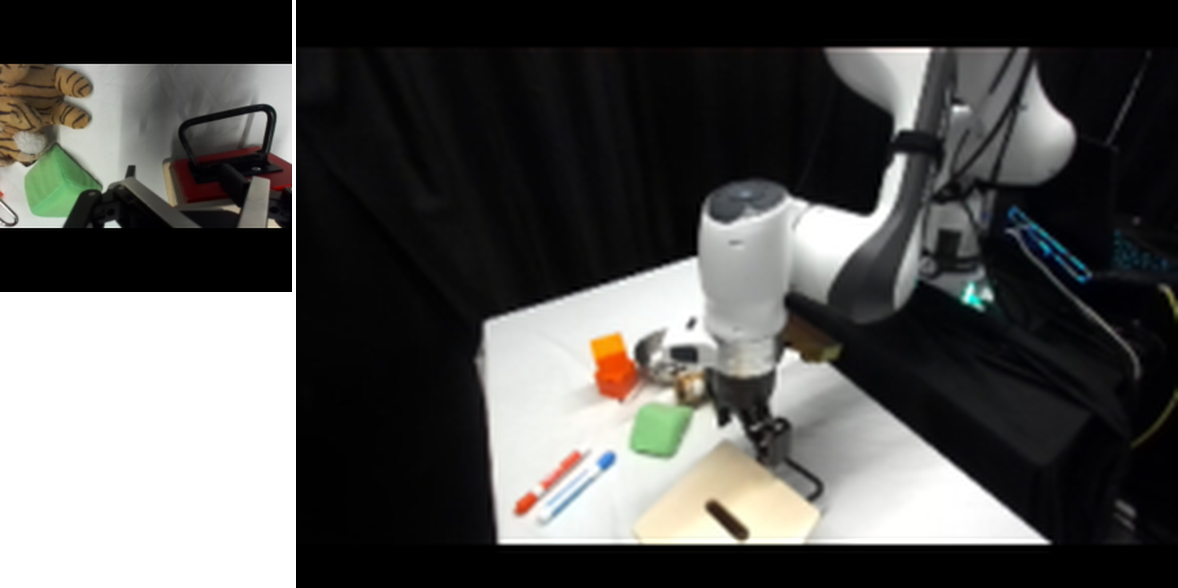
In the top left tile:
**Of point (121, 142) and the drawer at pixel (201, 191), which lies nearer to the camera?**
drawer at pixel (201, 191)

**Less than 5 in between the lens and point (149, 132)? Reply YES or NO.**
NO

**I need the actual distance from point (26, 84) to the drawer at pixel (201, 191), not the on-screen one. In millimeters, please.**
208

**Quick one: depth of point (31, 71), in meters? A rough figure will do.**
0.16

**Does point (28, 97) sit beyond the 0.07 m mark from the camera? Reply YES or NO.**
YES

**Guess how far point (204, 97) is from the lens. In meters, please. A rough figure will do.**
0.21

